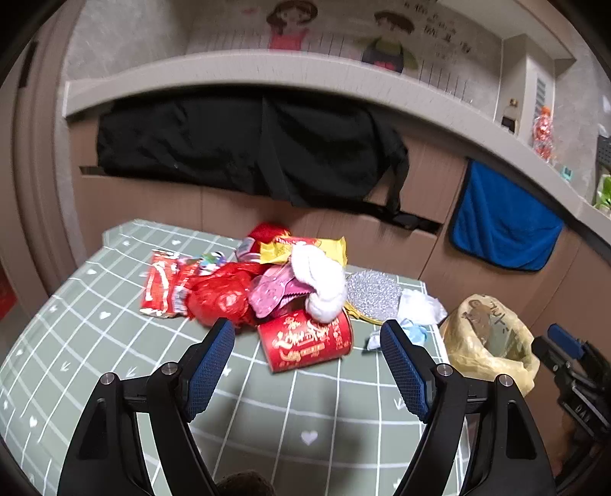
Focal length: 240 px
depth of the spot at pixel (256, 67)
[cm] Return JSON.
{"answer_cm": 25.2}
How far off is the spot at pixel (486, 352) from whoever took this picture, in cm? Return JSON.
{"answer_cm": 26.6}
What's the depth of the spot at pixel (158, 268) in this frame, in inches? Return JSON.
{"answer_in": 10.4}
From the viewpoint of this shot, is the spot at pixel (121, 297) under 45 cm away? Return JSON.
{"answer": true}
